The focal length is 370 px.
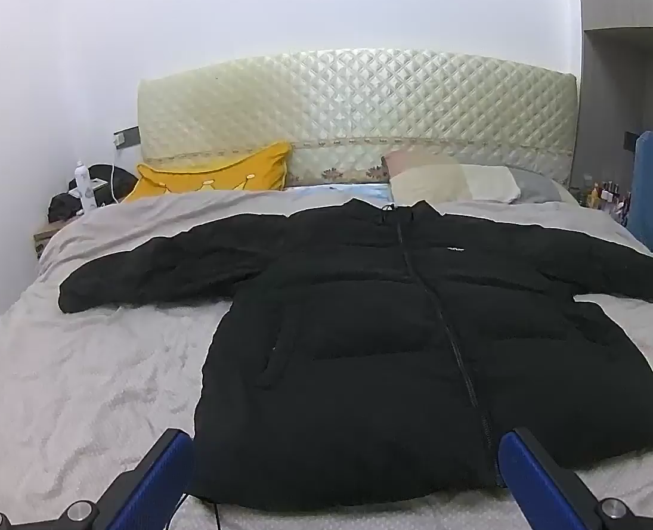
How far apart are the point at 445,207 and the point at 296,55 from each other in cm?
80.5

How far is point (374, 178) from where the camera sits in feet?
4.476

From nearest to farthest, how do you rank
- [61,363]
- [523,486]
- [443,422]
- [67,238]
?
[523,486] < [443,422] < [61,363] < [67,238]

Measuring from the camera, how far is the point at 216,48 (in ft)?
4.154

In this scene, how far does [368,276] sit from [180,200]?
77.3 cm

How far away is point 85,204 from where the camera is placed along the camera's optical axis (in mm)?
1177

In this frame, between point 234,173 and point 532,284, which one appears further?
point 234,173

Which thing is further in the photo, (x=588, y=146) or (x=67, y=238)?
(x=588, y=146)

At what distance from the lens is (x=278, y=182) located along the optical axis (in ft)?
4.054

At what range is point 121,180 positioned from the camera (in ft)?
4.592

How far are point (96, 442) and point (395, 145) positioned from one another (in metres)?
1.284

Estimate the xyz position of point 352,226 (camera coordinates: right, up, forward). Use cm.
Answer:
(5.4, 8.0, 75.9)

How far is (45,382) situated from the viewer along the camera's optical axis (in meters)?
0.448

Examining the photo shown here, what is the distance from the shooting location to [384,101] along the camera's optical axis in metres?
1.254

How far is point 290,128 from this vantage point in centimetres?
131.8

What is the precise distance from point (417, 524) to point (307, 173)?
1.274 metres

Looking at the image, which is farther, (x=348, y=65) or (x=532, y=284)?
(x=348, y=65)

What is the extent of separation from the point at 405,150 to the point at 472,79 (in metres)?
0.388

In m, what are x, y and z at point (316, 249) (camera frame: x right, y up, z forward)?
(-0.019, 0.029, 0.680)

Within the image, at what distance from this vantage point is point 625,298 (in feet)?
1.820

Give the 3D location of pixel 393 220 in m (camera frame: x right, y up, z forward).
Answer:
(0.147, 0.102, 0.808)

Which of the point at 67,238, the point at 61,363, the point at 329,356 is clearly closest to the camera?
the point at 329,356

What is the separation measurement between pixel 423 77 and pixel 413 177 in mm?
436
